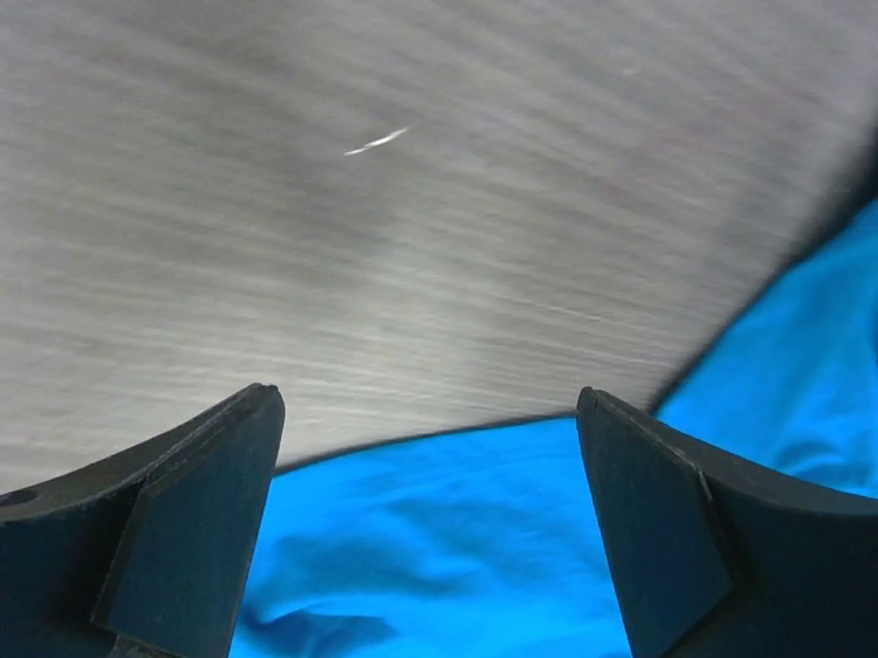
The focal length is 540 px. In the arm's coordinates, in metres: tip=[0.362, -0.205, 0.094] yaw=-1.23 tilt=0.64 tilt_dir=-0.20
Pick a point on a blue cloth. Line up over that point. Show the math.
Blue cloth: at (453, 544)
Where the gripper would land: (360, 317)
Offset right in the picture ≈ 0.038 m
Offset up in the picture ≈ -0.117 m
Picture right, in the arm's axes = (cos(yaw), sin(yaw)) = (cos(-1.23), sin(-1.23)) = (0.334, -0.942)
Picture up, in the arm's axes = (-sin(yaw), cos(yaw)) = (0.942, 0.334)
Move = offset right × picture right + offset up × picture up = 0.038 × (0.334, -0.942) + (-0.117) × (0.942, 0.334) = (-0.098, -0.075) m
Goal = tip + move = (0.362, -0.205) + (-0.098, -0.075) = (0.264, -0.280) m
Length of the move = √((-0.098)² + (-0.075)²) = 0.123 m
Lined up already (within 0.02 m)? 0.123 ≥ 0.02, so no
